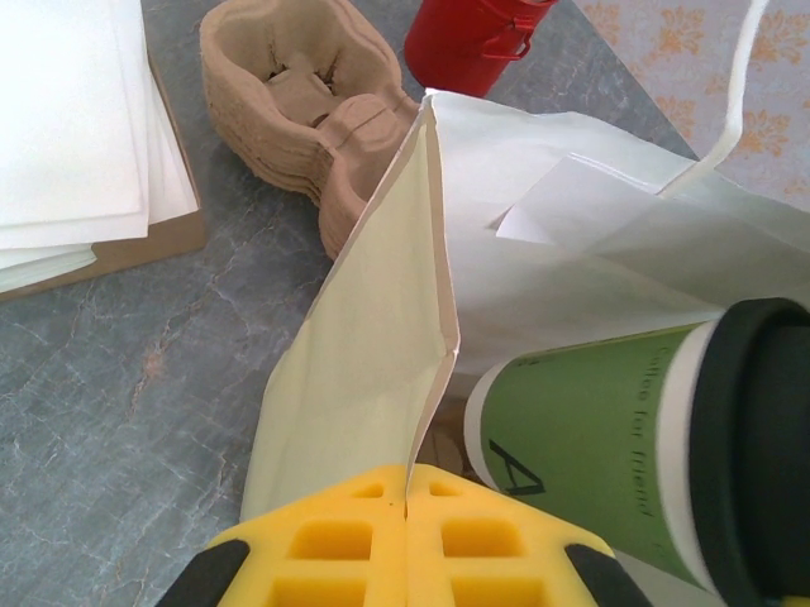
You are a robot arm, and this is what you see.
1. If the black lid swapped spots with whatever lies at the centre of the frame, would the centre item head right or left? Return JSON.
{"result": "right"}
2. To drag the black lid toward the middle of the image, which side of it do you hold, left or right? Return JSON.
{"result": "left"}
